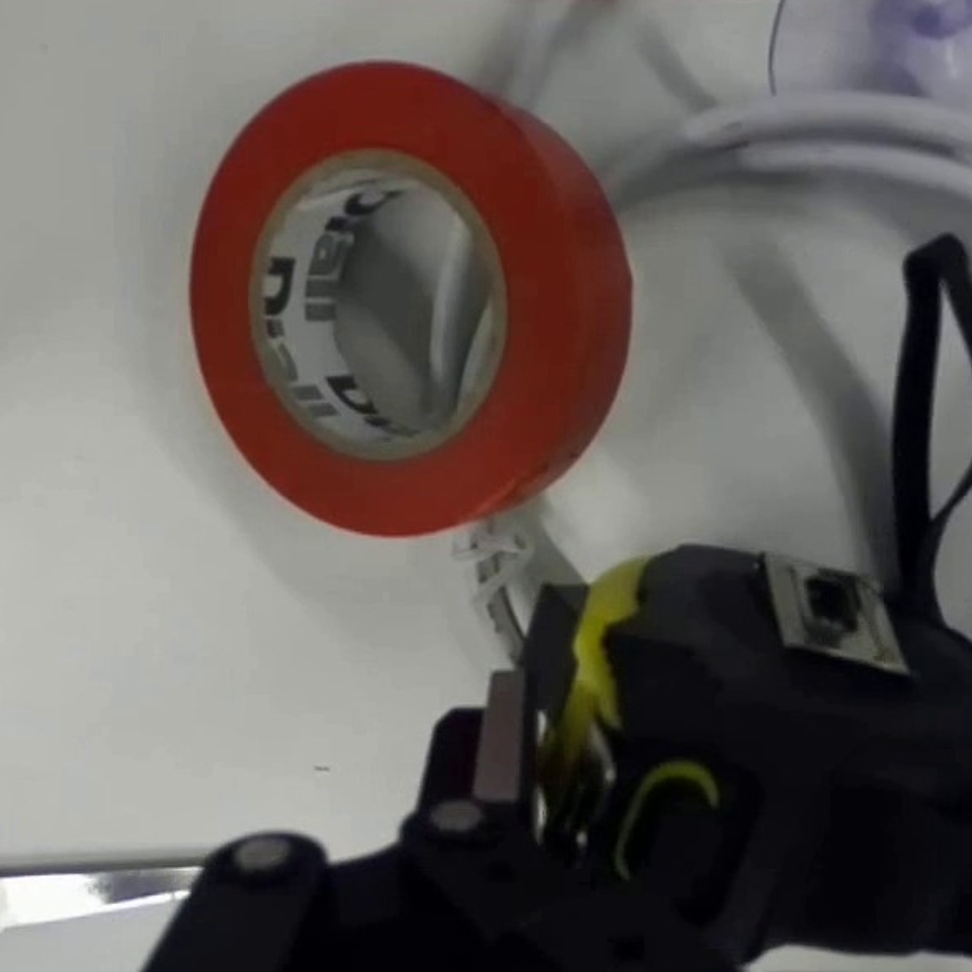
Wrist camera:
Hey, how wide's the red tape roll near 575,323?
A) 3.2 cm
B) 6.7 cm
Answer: B
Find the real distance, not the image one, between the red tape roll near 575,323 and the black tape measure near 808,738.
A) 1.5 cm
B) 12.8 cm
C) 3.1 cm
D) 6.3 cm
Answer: D
